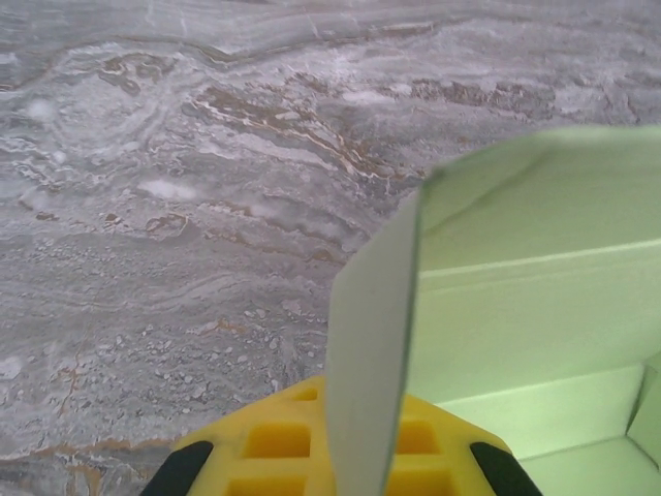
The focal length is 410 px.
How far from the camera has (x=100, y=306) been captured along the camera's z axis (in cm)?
19.3

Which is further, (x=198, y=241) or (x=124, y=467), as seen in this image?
(x=198, y=241)

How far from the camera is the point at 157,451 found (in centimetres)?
16.3

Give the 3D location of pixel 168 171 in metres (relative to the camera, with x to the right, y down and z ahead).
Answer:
(-0.100, -0.047, 0.243)

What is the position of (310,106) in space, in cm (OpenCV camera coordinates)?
(-1.8, -10.1, 28.8)

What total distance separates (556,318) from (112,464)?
0.174 m

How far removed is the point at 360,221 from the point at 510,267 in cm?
13.6

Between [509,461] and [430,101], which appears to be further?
[430,101]

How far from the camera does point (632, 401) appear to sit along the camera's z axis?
0.174m

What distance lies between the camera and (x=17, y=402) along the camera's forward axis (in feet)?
0.549

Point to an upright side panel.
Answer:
[373, 341]

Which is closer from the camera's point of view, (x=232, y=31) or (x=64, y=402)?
(x=64, y=402)

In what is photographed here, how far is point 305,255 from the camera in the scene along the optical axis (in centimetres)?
22.1

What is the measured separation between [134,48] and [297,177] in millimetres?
178

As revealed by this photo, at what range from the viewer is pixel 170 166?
9.64 inches

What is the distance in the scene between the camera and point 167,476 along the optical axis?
5.4 centimetres

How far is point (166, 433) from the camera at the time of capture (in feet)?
0.548

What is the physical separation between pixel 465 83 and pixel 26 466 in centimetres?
35.4
